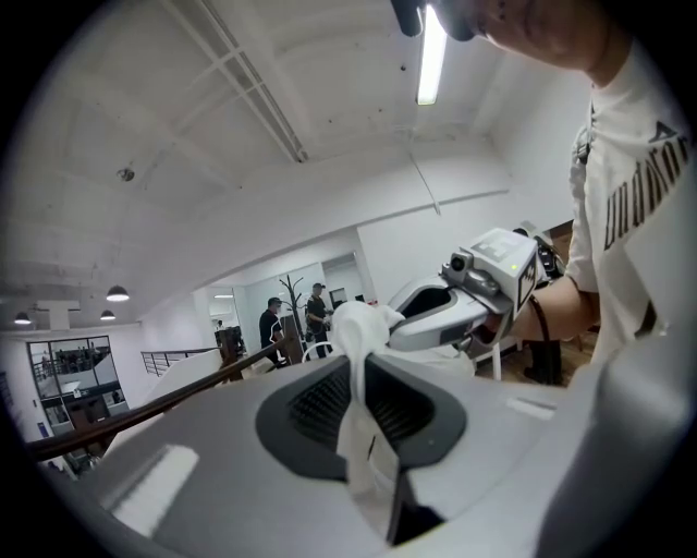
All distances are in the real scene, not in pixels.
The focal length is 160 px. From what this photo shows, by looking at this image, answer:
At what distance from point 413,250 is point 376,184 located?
1021 mm

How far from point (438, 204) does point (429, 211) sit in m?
0.158

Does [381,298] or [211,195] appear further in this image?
[211,195]

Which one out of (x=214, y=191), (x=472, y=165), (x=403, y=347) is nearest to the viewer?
(x=403, y=347)

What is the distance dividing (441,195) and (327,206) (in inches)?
61.71

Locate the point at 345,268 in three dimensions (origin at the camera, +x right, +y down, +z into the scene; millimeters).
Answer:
(-181, -309, 6105)

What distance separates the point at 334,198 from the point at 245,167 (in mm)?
1675

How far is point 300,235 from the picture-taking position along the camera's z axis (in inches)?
85.54

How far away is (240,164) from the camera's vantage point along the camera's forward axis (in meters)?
2.025

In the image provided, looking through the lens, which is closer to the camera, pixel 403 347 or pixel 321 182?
pixel 403 347

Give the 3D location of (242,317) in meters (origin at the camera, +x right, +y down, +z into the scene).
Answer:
(-3.097, 1.170, 4.131)

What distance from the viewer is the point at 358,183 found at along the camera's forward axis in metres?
2.089

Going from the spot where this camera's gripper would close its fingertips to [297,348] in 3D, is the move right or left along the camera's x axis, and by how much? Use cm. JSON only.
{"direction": "left", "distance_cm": 74.1}

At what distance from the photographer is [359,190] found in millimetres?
2080

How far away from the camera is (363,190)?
207.3cm

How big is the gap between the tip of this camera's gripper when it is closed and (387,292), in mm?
1995

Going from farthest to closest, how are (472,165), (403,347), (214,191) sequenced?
1. (214,191)
2. (472,165)
3. (403,347)

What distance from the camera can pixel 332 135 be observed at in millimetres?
1924

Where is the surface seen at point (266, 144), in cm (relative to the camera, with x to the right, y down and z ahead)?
(-123.6, -194.6, 186.2)

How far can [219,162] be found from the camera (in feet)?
5.959

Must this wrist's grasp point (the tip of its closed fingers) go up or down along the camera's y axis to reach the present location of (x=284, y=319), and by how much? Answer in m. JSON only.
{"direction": "down", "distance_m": 0.557}

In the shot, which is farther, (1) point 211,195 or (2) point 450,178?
(1) point 211,195

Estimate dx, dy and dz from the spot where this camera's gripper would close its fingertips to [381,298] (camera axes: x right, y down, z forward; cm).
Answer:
(38.8, 21.7, 194.6)

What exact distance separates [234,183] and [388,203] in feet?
8.558

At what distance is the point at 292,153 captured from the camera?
202.8cm

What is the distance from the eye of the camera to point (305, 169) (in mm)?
2224

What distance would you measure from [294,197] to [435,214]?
1992 millimetres
